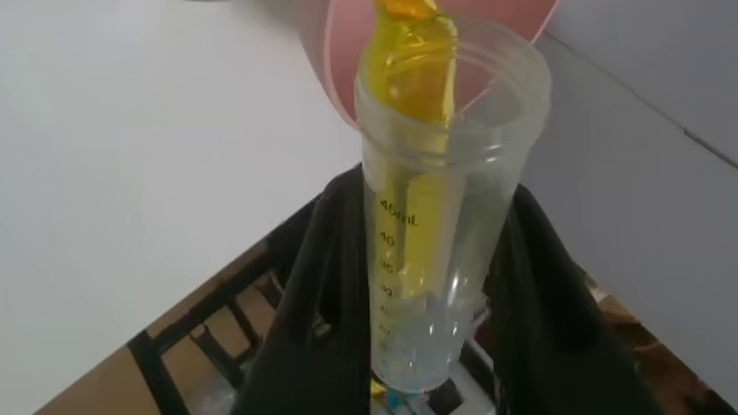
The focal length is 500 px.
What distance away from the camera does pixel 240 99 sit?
27.6cm

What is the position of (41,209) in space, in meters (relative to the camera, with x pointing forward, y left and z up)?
(0.248, 0.160, -0.001)

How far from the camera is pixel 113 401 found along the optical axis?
1.140 m

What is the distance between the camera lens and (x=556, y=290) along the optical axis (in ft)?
0.285

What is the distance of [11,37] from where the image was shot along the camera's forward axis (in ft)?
0.621

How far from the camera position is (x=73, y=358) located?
0.346m

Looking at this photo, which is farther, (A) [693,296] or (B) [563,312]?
(A) [693,296]

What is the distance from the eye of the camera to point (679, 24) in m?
0.302

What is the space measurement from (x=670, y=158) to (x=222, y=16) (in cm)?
34.7

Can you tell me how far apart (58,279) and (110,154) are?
91 millimetres

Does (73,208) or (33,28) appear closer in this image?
(33,28)

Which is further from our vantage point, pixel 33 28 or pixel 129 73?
pixel 129 73

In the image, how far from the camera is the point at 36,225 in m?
0.253

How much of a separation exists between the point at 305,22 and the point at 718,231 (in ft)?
1.232

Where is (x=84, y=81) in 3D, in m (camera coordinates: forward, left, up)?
(0.217, 0.122, 0.054)

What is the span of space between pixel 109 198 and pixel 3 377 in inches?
5.91

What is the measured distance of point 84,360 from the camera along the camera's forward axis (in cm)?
35.4
